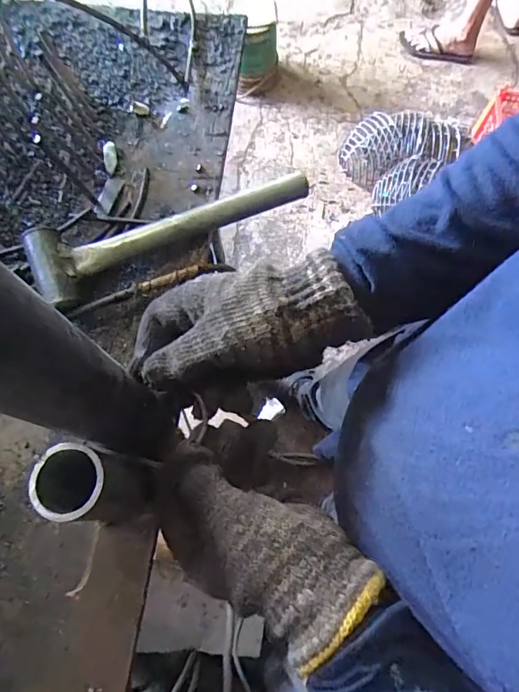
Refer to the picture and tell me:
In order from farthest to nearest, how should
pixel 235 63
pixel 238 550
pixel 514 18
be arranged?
pixel 514 18
pixel 235 63
pixel 238 550

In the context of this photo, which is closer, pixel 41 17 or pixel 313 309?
pixel 313 309

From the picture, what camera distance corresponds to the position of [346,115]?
157.5 centimetres

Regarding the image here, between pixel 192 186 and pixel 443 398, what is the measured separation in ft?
0.956

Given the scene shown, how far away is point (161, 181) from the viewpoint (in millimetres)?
430

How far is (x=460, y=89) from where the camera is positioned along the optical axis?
5.330ft

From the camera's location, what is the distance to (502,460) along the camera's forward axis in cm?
21.9

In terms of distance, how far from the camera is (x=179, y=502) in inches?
11.61

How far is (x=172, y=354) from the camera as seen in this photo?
30.5 centimetres

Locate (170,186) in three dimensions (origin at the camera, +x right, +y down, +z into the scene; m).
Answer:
(-0.083, -0.148, 0.428)

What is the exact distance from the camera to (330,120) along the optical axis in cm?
156.9

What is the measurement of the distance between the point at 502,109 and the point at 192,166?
120.1 cm

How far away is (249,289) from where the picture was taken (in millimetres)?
296

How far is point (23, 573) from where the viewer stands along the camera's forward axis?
1.084ft

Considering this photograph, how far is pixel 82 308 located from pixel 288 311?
0.180 meters

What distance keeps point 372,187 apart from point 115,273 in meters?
1.267

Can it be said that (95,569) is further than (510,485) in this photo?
Yes

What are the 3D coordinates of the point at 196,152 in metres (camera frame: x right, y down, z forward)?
(-0.060, -0.184, 0.437)

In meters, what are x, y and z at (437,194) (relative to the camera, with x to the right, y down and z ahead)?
(0.114, -0.097, 0.295)

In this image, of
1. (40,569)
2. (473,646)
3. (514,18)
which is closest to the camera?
(473,646)

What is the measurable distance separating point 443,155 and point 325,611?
1462 millimetres

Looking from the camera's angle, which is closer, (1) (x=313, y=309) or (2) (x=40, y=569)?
(1) (x=313, y=309)

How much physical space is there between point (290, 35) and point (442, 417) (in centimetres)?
184.2
